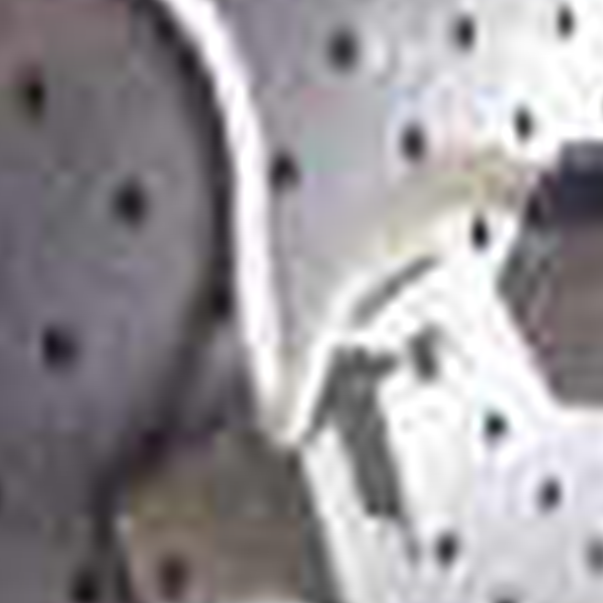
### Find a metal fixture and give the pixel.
(x=296, y=511)

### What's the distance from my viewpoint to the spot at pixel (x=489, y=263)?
Roughly 26.3 cm.

